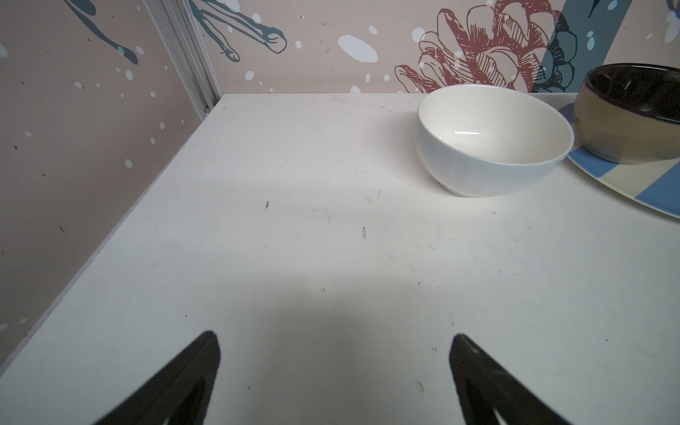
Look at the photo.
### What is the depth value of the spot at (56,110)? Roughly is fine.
9 in

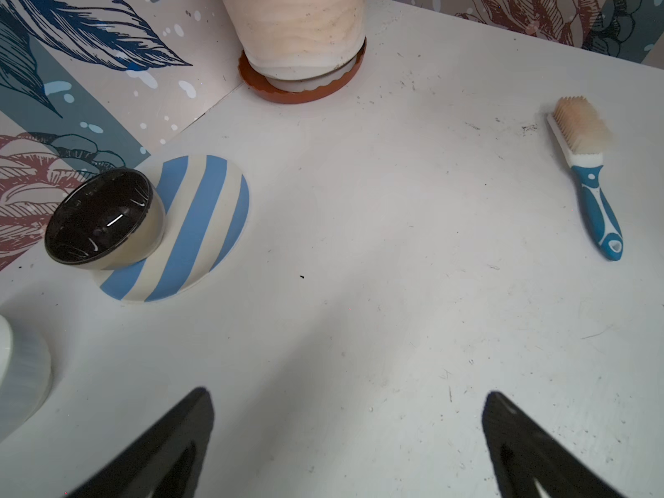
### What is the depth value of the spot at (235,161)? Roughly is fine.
16 in

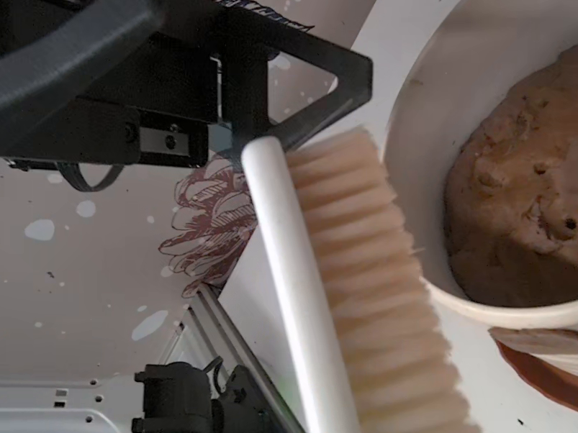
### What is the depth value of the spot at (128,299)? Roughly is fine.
31 in

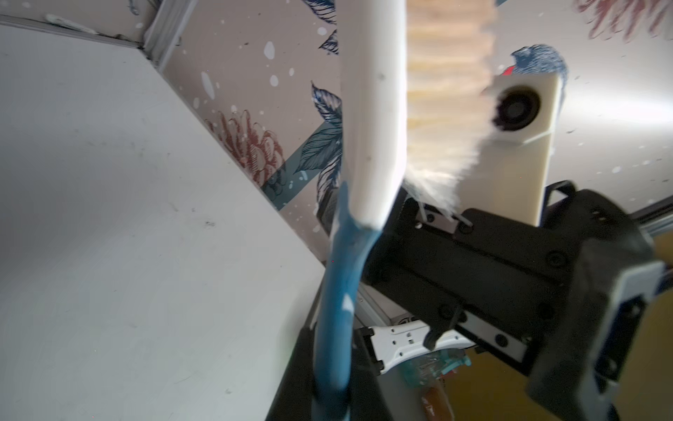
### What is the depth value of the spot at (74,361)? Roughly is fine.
10 in

